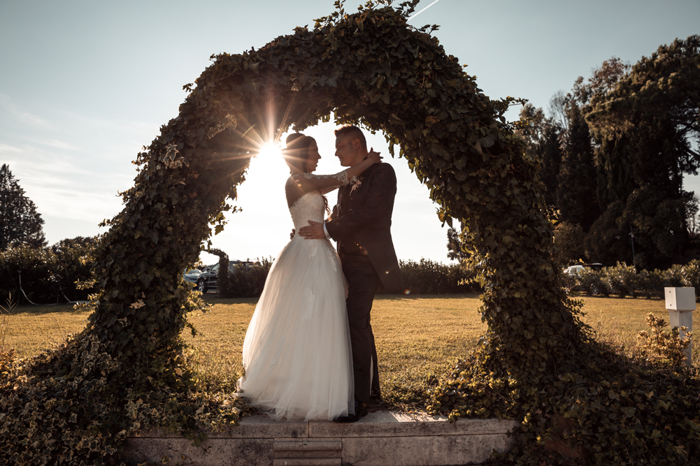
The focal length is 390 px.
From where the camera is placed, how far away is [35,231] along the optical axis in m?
50.4

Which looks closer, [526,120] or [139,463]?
[139,463]

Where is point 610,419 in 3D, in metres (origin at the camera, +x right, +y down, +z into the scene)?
(1.98, 1.42, 2.99)

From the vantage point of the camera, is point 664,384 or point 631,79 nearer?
point 664,384

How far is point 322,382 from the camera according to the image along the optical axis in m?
3.28

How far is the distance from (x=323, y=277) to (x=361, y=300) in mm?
400

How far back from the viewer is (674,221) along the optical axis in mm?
26438

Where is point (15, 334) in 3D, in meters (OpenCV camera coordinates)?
(-6.35, 1.93, 7.48)

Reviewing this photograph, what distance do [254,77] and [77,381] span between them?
9.50 feet

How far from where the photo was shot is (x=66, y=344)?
3643mm

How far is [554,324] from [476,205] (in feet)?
4.21

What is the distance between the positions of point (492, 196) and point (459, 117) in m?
0.76

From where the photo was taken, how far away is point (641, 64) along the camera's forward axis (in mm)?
27438

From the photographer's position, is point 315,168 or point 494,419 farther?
point 315,168

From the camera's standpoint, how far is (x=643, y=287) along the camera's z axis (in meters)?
16.1

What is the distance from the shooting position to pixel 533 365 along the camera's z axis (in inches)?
139

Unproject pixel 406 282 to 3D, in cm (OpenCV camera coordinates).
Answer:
(253, 222, 1759)

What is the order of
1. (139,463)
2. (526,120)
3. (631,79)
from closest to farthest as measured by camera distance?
(139,463)
(526,120)
(631,79)

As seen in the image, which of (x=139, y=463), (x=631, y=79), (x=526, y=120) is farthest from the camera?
(x=631, y=79)

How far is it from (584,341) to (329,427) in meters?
2.47

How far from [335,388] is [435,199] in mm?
2004

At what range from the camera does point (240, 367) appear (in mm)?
4449

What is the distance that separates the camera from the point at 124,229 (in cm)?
342
